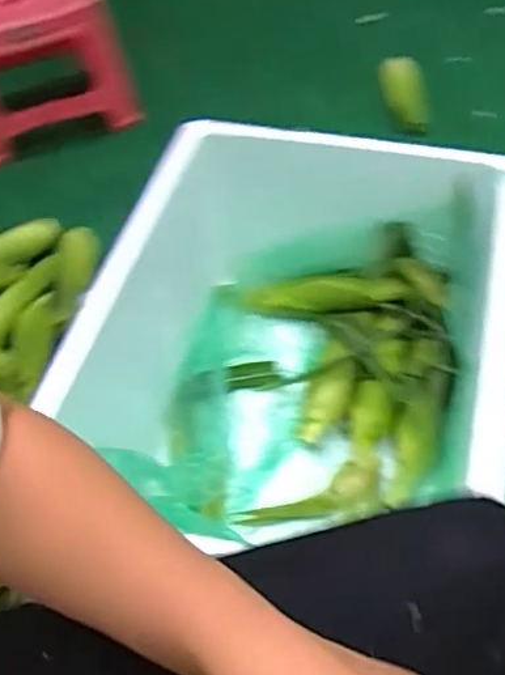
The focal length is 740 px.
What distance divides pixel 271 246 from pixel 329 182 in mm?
152

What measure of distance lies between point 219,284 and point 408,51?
2.840 ft

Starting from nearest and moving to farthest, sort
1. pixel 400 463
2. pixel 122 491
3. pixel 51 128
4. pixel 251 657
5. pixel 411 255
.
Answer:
pixel 251 657, pixel 122 491, pixel 400 463, pixel 411 255, pixel 51 128

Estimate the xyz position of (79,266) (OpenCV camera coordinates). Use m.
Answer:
(-0.290, -0.119, 1.261)

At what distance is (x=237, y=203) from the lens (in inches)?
41.85

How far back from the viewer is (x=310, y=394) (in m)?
1.013

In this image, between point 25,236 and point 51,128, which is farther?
point 51,128

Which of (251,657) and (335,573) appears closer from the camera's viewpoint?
(251,657)

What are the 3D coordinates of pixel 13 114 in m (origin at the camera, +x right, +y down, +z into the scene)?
(-0.463, -0.434, 1.475)

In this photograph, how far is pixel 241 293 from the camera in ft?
3.707

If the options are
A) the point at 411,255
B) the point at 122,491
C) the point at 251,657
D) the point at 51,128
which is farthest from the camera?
the point at 51,128

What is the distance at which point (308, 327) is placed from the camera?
44.17 inches

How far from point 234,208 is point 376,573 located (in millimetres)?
701

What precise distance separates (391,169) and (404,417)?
1.078ft

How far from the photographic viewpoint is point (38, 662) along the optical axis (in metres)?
0.567

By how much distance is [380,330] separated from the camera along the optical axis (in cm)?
106.4

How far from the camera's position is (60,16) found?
1.393 m

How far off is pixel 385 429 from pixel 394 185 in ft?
1.075

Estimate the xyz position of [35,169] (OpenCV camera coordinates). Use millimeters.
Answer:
(-448, -349, 1568)

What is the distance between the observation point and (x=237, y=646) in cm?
32.3

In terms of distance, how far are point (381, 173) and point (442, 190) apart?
0.276 ft

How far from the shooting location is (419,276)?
1.059 meters
